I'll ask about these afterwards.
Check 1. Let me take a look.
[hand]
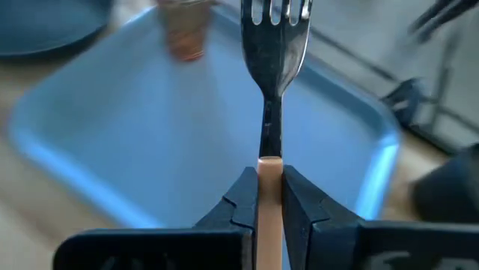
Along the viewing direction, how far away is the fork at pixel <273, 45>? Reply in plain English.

In camera coordinates, the fork at pixel <273, 45> has a depth of 9.8 centimetres.

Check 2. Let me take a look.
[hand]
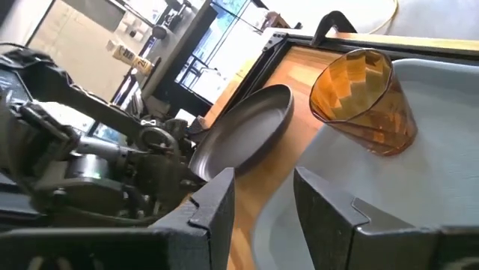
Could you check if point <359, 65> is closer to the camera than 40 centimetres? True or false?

True

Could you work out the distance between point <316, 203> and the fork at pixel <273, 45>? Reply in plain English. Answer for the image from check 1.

The distance separating point <316, 203> and the fork at pixel <273, 45> is roughly 6.3 centimetres.

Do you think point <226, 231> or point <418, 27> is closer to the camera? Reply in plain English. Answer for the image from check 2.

When point <226, 231> and point <418, 27> are compared by distance to the camera, the closer is point <226, 231>.

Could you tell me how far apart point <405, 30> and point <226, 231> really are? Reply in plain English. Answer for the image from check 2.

The actual distance between point <405, 30> and point <226, 231> is close to 171.6 centimetres.

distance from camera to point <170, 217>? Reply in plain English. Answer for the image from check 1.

Relative to the camera, point <170, 217> sits at a depth of 28.3 centimetres.

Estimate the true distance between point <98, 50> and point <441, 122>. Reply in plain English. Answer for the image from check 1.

The straight-line distance between point <98, 50> and point <441, 122> is 204.7 centimetres.

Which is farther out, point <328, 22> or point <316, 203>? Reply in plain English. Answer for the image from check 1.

Between point <328, 22> and point <316, 203>, the object deeper in the scene is point <328, 22>.

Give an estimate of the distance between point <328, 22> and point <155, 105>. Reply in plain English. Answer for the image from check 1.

The direct distance between point <328, 22> and point <155, 105> works out to 192.6 centimetres.

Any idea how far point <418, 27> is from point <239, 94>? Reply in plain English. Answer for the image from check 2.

The direct distance between point <418, 27> and point <239, 94> works out to 128.1 centimetres.

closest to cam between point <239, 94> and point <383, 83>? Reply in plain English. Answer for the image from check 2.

Comparing how far point <239, 94> and point <383, 83> are from the camera, the nearer is point <383, 83>.

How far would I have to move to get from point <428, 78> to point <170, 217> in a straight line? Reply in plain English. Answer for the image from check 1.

The direct distance between point <428, 78> and point <170, 217> works out to 222.2 centimetres.

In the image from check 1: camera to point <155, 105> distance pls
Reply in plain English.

Looking through the camera, point <155, 105> is about 34.4 centimetres away.

